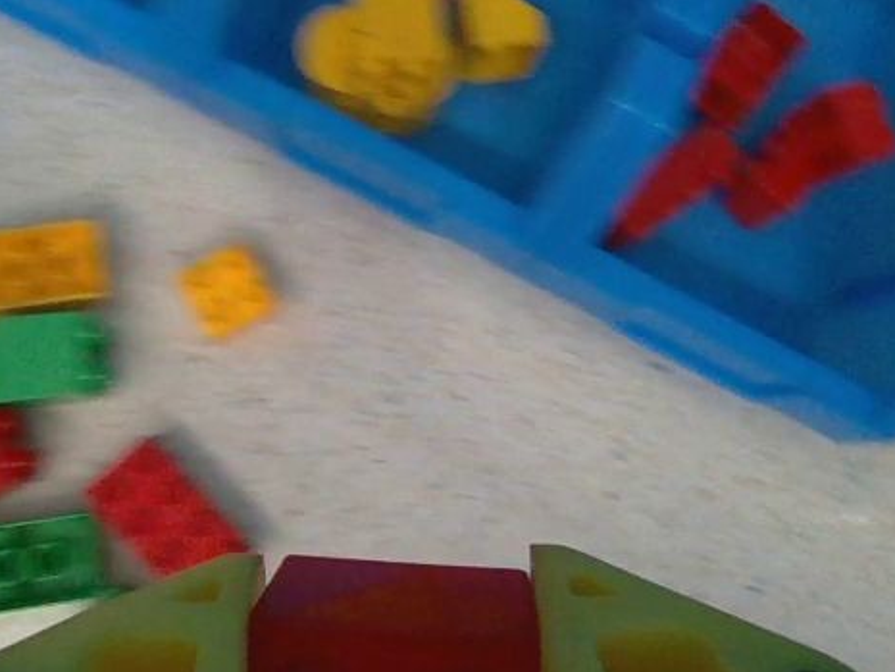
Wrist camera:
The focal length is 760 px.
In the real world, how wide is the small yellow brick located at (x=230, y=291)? The real width of the small yellow brick located at (x=230, y=291) is roughly 1.3 inches.
